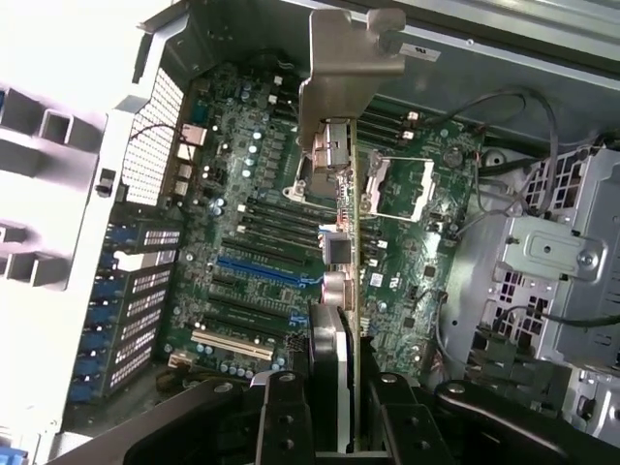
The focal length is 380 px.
Operator: camera to the motherboard located at (253,223) distance pls
(in centimetres)
Robot: 40.1
Operator: Give me the range from the camera to the point at (90,168). (in centimetres)
Robot: 42.0
Operator: How far does the camera sit from the point at (233,193) in centimetres?
Robot: 40.4
Operator: how far away is the point at (137,310) from the camera in this shot
(in centimetres)
Robot: 32.9
Operator: How far back from the lens is the point at (389,273) in centimetres?
Robot: 40.6
Operator: How far away does the point at (573,269) sit from the point where this was shot in centimetres?
Robot: 32.9
